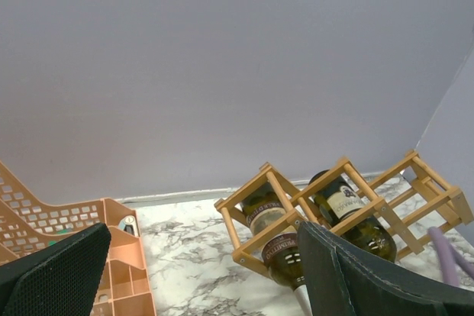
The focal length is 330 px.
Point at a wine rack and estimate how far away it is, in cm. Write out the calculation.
Pixel: (443, 196)
Endpoints: (225, 224), (462, 193)
Size in the image = √((462 - 225)² + (224 - 193)²) = 239 px
Actual size ≈ 40.2 cm
Depth = focal length · actual size / size in the image = 330 · 40.2 / 239 = 55.5 cm
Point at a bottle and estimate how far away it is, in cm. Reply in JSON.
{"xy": [338, 201], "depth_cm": 59.8}
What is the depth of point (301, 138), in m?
0.836
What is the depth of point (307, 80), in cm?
72.7
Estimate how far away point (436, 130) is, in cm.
89.9
